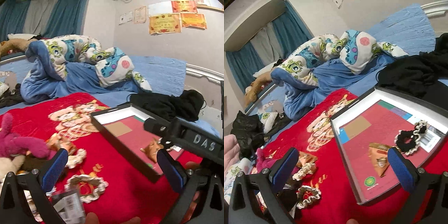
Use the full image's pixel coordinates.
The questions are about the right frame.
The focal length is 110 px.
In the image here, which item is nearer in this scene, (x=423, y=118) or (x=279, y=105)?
(x=423, y=118)

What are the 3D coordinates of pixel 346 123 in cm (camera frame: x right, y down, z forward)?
(3.6, 3.8, 35.2)

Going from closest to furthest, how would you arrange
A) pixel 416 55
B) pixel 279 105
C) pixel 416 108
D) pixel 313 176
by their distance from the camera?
pixel 416 108 → pixel 313 176 → pixel 416 55 → pixel 279 105

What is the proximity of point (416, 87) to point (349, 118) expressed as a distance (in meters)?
0.241

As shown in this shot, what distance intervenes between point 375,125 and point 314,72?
2.792 feet

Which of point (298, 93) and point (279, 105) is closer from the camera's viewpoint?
point (298, 93)

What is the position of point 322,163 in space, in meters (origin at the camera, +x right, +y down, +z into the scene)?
(-0.038, 0.141, 0.266)

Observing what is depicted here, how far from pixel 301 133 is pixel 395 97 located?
0.486m

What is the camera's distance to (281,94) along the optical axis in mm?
1268

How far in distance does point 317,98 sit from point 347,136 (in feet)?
2.073

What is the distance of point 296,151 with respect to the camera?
0.101m

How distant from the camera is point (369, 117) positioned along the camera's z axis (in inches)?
11.99

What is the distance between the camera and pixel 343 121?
0.368 meters

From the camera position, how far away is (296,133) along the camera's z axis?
2.000ft

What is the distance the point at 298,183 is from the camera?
0.730ft

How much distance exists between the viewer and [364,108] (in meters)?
0.358

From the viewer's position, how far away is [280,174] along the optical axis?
0.221ft

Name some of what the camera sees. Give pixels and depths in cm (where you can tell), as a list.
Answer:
- black plastic bag (249, 131)
- black shallow box (347, 146): 26.4 cm
- dark lace-edged scrunchie (308, 194)
- cream scrunchie (305, 170): 22.0 cm
- black lace-edged scrunchie (410, 139)
- orange snack packet (378, 158): 14.7 cm
